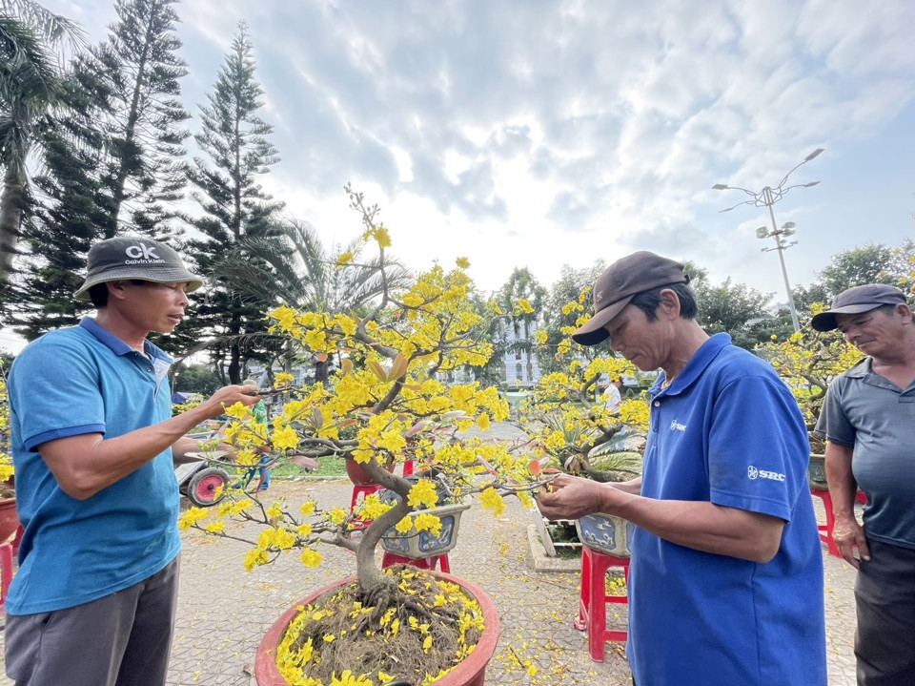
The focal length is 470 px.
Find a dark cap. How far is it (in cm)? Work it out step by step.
Pixel: (134, 264)
Endpoints: (87, 262), (202, 280)
Size in pixels = sqrt((202 - 87)^2 + (280 - 262)^2) = 116 px
Actual size ≈ 30.3 cm
Depth = focal length * actual size / size in pixels = 470 * 30.3 / 116 = 122.8 cm
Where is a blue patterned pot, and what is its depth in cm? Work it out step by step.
Pixel: (425, 538)
Endpoints: (388, 551), (469, 507)
Size in pixels = sqrt((469 - 388)^2 + (551 - 507)^2) = 92 px
Actual size ≈ 38.2 cm
Depth = focal length * actual size / size in pixels = 470 * 38.2 / 92 = 195.2 cm
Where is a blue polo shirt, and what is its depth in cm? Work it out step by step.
Pixel: (114, 513)
Endpoints: (83, 602), (89, 319)
Size in pixels = sqrt((89 - 83)^2 + (602 - 319)^2) = 283 px
Actual size ≈ 66.2 cm
Depth = focal length * actual size / size in pixels = 470 * 66.2 / 283 = 109.9 cm
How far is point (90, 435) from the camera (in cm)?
101.8
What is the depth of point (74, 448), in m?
1.00
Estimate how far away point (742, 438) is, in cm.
86.0
